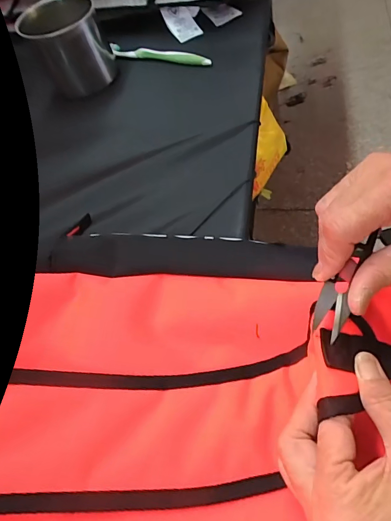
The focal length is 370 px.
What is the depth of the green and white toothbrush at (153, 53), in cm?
54.0
